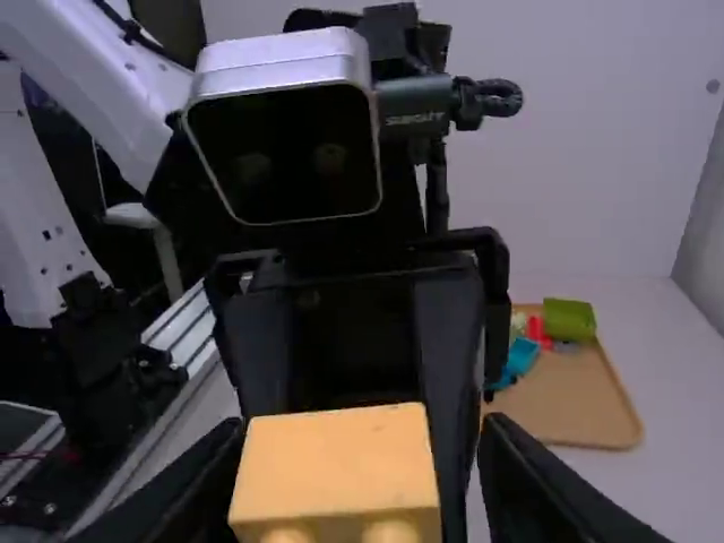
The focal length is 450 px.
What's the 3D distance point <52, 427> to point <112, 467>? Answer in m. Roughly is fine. 0.10 m
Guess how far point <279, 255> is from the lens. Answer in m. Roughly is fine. 0.15 m
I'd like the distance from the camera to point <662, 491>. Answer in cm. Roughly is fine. 41 cm
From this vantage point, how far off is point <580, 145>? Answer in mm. 688 mm
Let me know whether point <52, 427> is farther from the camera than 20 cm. yes
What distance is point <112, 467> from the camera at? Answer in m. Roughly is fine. 0.41 m
